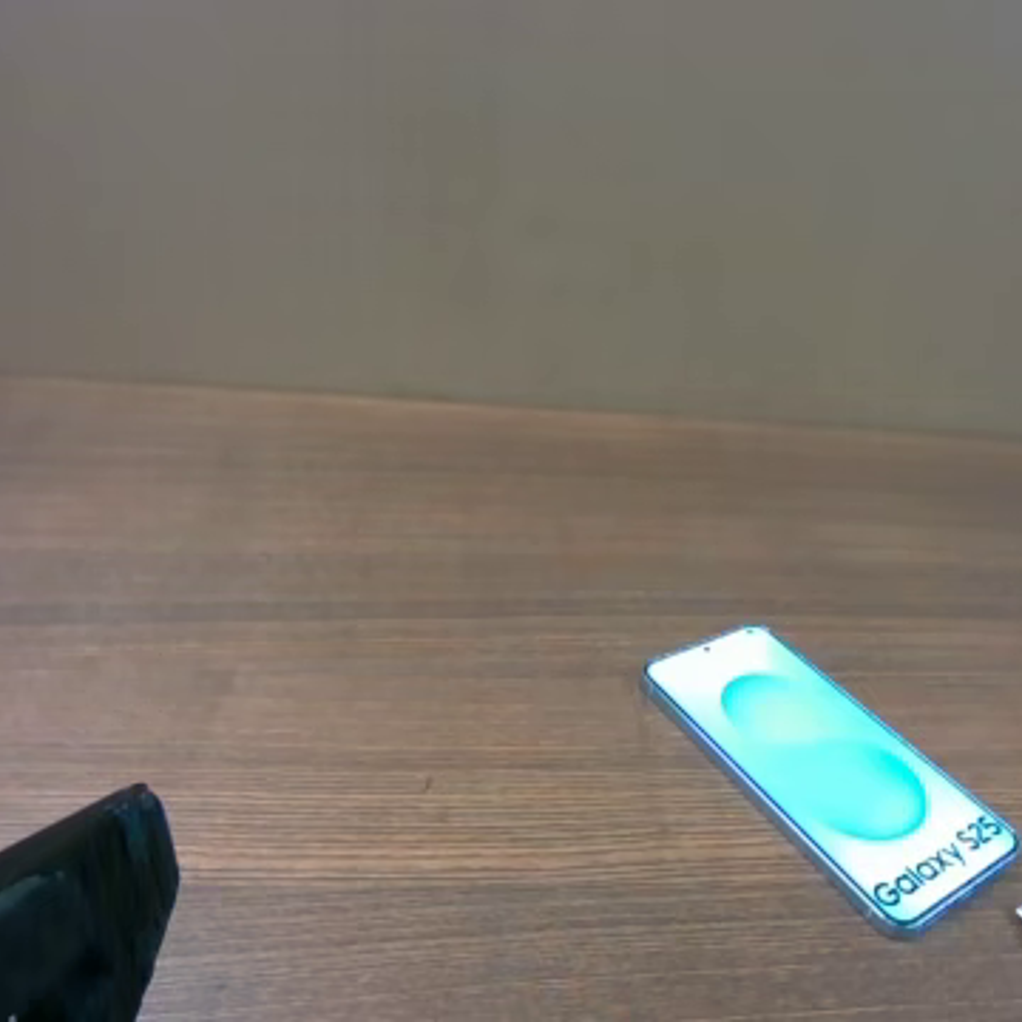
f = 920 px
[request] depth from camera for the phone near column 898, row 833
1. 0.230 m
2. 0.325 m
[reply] 2. 0.325 m
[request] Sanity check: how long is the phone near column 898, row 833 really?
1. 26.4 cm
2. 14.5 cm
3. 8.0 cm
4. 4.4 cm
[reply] 2. 14.5 cm
